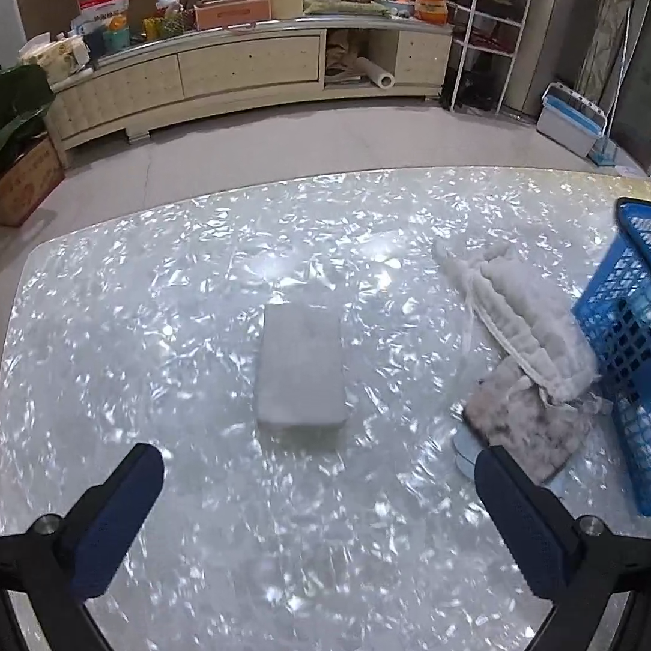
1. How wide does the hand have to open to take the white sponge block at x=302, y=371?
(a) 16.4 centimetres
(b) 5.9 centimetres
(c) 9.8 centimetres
b
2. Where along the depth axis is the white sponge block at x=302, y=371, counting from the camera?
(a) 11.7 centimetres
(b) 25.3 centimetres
b
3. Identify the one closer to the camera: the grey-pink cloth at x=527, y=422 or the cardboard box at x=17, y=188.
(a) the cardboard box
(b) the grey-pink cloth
b
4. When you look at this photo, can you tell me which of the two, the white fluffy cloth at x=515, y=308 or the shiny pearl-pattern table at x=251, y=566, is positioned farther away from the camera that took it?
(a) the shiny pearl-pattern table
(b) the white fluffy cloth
b
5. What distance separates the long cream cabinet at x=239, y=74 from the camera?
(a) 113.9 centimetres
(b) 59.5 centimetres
a
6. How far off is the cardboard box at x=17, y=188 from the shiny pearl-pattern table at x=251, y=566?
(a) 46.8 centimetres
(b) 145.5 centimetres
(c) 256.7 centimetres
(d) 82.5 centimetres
b
